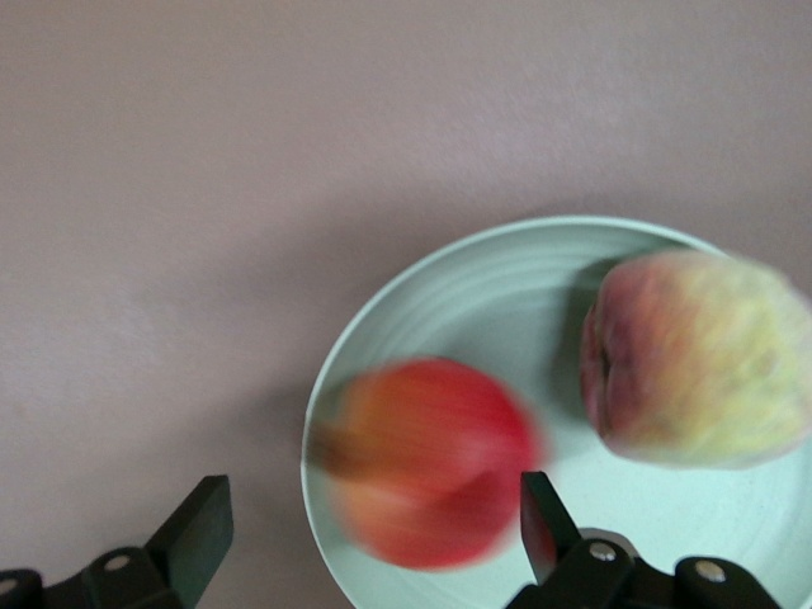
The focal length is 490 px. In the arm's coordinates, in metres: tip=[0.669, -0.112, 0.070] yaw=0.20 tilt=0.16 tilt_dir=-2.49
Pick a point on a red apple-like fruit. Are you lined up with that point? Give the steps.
Red apple-like fruit: pixel (432, 459)
Going straight down, the gripper lands at: (384, 463)
Gap right in the image ≈ 0.017 m
Gap up in the image ≈ 0.002 m
Image right, in the arm's axes = (cos(yaw), sin(yaw)) = (cos(0.20), sin(0.20)) = (0.980, 0.199)
Image up, in the arm's axes = (-sin(yaw), cos(yaw)) = (-0.199, 0.980)
Move = gap right × image right + gap up × image up = 0.017 × (0.980, 0.199) + 0.002 × (-0.199, 0.980) = (0.016, 0.005) m
Target = tip + move = (0.669, -0.112) + (0.016, 0.005) = (0.685, -0.107) m
Length of the move = √(0.016² + 0.005²) = 0.017 m
Lined up (within 0.02 m)? 0.017 < 0.02, so yes
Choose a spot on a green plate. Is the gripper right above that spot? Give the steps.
Green plate: pixel (506, 286)
Going straight down, the gripper lands at: (384, 463)
Gap right in the image ≈ 0.044 m
Gap up in the image ≈ 0.058 m
Image right, in the arm's axes = (cos(yaw), sin(yaw)) = (cos(0.20), sin(0.20)) = (0.980, 0.199)
Image up, in the arm's axes = (-sin(yaw), cos(yaw)) = (-0.199, 0.980)
Move = gap right × image right + gap up × image up = 0.044 × (0.980, 0.199) + 0.058 × (-0.199, 0.980) = (0.032, 0.066) m
Target = tip + move = (0.669, -0.112) + (0.032, 0.066) = (0.701, -0.046) m
Length of the move = √(0.032² + 0.066²) = 0.073 m
Lined up (within 0.02 m)? 0.073 ≥ 0.02, so no
